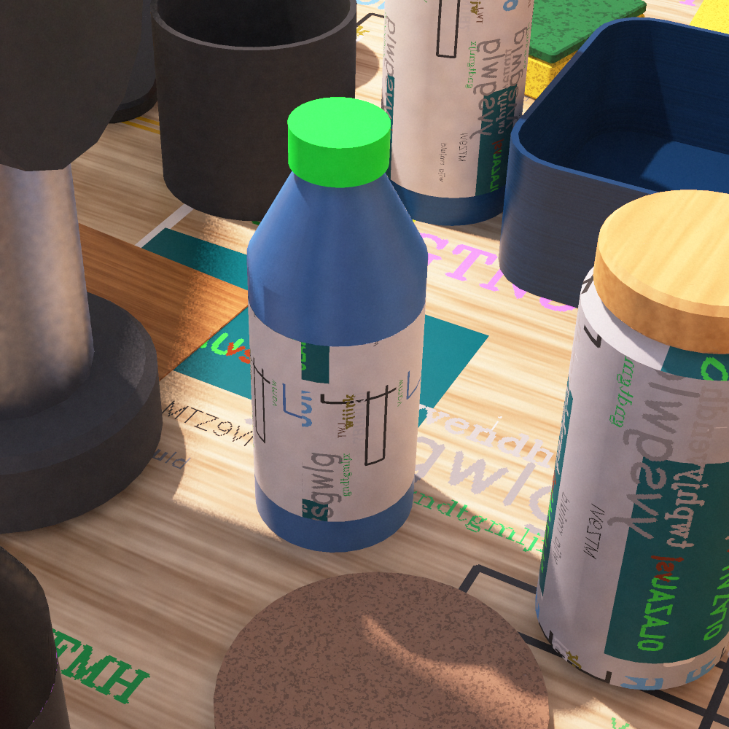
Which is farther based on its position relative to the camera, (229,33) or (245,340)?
(229,33)

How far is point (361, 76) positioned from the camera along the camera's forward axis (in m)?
0.752

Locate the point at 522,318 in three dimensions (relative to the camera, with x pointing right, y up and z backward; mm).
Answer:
(66, 19, -587)

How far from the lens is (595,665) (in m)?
0.431

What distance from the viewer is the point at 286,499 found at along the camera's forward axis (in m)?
0.472

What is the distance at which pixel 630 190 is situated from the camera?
0.550m

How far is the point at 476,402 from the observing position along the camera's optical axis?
1.788ft

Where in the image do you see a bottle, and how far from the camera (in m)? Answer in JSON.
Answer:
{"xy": [336, 336], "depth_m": 0.423}

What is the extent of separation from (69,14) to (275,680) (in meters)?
0.208

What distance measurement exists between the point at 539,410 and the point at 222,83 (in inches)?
7.71

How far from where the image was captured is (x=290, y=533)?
1.579ft

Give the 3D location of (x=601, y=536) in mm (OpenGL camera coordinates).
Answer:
(68, -49, -400)

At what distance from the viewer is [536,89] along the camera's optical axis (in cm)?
73.0

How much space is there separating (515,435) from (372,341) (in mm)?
122

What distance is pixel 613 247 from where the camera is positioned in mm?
364

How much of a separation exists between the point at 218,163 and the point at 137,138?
0.089m

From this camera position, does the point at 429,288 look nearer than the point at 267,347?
No

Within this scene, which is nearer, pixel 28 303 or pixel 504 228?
pixel 28 303
